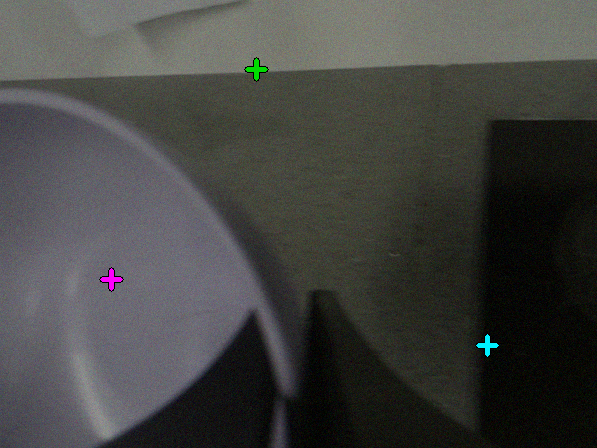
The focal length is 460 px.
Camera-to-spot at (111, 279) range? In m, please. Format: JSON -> {"answer_m": 0.154}
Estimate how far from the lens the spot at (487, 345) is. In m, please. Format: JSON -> {"answer_m": 0.360}
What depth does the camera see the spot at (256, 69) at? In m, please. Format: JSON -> {"answer_m": 0.655}
